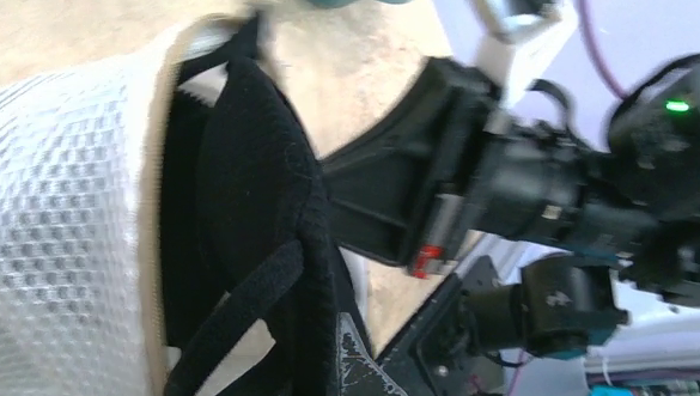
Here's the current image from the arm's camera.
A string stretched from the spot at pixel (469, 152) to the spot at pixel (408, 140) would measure three centimetres.
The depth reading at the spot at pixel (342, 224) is twenty-six centimetres.
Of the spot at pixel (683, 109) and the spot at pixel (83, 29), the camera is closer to the spot at pixel (683, 109).
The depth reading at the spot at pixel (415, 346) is forty-five centimetres.
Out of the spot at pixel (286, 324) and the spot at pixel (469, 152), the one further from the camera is the spot at pixel (469, 152).
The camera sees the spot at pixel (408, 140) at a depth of twenty-four centimetres.
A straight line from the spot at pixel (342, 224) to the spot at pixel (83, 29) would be nineteen centimetres long.
